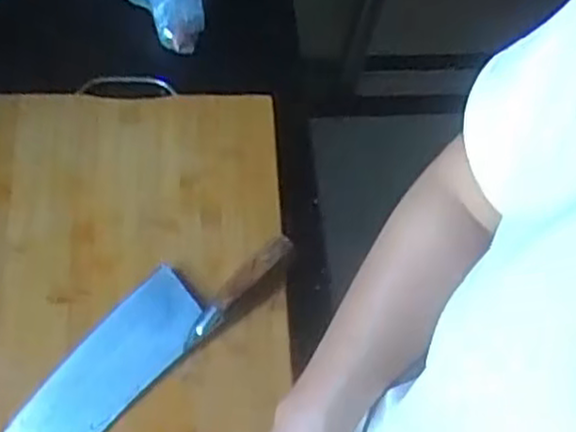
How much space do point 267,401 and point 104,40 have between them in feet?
1.523

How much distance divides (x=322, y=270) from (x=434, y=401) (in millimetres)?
306

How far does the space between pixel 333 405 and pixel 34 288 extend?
297 millimetres

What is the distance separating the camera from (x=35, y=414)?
583 millimetres

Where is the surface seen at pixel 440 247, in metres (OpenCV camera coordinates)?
(0.087, 0.018, 0.441)

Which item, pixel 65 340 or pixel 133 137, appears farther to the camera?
pixel 133 137

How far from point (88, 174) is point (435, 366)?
40.8 centimetres

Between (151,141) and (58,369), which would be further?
(151,141)

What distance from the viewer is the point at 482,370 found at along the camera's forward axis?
35.8 centimetres

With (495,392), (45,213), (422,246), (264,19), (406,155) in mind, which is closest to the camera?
(495,392)

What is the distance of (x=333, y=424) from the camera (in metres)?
0.488

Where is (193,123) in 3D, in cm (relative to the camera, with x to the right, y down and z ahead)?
(-9.0, -8.7, 71.3)

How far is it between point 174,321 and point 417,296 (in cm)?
24.6

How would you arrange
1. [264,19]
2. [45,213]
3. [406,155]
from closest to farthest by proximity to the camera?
[45,213] < [406,155] < [264,19]

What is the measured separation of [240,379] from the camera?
2.078 ft

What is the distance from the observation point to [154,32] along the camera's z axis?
2.688 ft

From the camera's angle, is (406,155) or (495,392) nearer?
(495,392)

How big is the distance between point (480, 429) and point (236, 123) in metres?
0.433

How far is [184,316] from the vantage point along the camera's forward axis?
2.075 feet

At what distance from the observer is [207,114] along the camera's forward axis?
72.3 centimetres

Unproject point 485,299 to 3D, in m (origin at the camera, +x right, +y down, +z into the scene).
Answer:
(0.090, 0.039, 0.353)

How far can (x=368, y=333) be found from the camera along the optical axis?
1.552 ft

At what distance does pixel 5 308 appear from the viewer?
0.619 m
